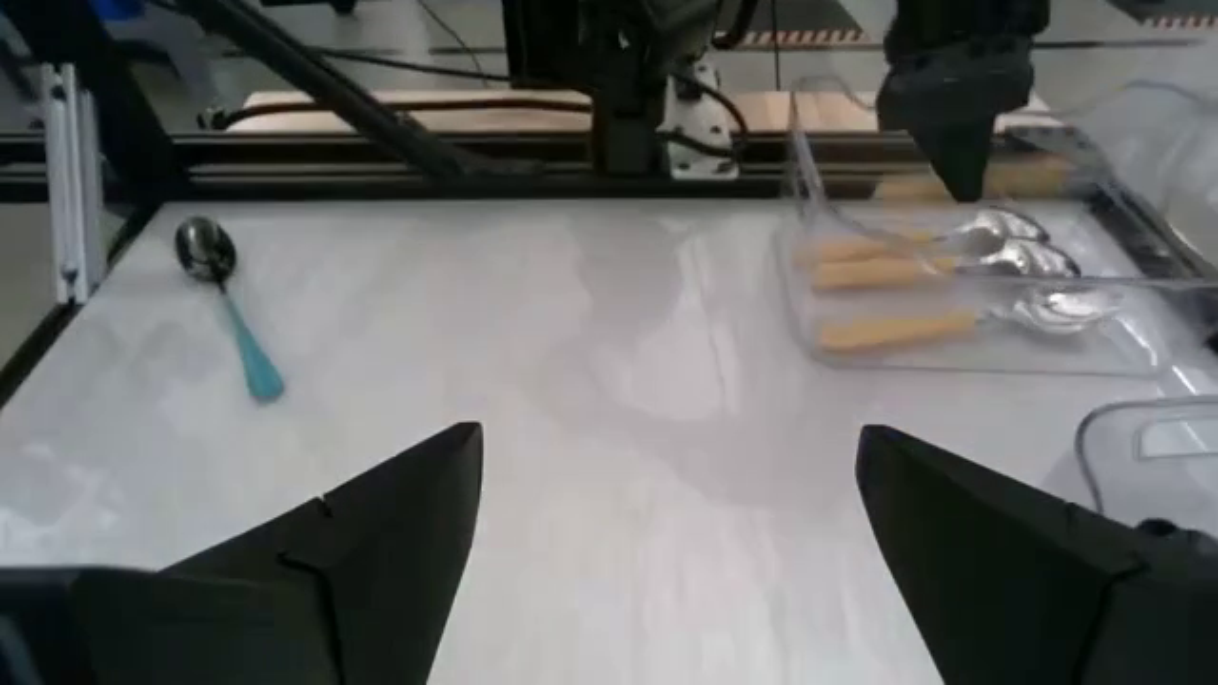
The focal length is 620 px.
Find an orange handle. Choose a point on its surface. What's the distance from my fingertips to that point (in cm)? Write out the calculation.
Where the fingertips would meet: at (672, 452), depth ≈ 10.9 cm
Orange handle: at (878, 273), depth ≈ 42.1 cm
Forward = object depth − fingertip depth = 42.1 − 10.9 = 31.2 cm
Right of the fingertips ≈ 17.1 cm
Down from the fingertips ≈ -6.9 cm
Distance = √(forward² + right² + down²) = √(31.2² + 17.1² + (-6.9)²) = 36.2 cm
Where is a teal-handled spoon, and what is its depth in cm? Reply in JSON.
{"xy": [204, 248], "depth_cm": 41.5}
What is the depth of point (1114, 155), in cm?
50.7
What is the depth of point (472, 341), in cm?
38.9
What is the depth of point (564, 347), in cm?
38.6
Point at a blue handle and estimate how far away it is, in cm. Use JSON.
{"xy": [263, 379], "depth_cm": 36.1}
